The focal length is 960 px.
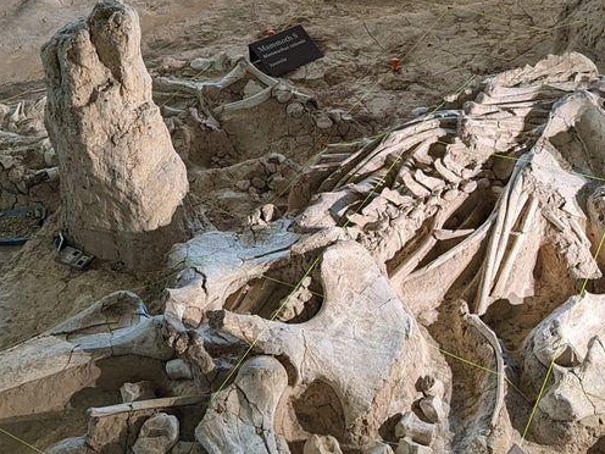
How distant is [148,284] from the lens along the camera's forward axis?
14.4 feet

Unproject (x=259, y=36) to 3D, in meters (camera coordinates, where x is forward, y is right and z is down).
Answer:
(7.46, -0.34, -1.50)

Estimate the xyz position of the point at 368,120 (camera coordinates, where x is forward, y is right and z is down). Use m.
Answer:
(6.35, 0.45, -0.72)

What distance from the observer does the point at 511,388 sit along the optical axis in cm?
362

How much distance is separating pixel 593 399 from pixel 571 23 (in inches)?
140

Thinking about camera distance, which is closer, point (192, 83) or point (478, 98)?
point (478, 98)

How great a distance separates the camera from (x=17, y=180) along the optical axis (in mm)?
5611

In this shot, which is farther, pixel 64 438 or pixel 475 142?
pixel 475 142

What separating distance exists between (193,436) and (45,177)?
107 inches

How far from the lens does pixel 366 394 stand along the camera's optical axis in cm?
334

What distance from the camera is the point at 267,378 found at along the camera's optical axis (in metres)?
3.23

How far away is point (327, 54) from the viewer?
7.13 metres

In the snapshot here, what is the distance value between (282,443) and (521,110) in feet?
6.97

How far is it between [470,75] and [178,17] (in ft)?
8.16

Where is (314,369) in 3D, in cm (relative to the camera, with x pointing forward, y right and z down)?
(337, 4, 49)

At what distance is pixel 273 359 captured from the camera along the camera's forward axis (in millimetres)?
3311

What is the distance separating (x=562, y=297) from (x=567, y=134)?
0.89m

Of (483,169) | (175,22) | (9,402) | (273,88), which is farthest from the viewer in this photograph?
(175,22)

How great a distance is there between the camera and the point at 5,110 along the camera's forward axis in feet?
20.3

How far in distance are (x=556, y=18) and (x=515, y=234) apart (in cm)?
368

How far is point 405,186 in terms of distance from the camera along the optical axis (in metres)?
4.02

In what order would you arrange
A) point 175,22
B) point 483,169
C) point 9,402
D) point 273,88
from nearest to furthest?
point 9,402 → point 483,169 → point 273,88 → point 175,22
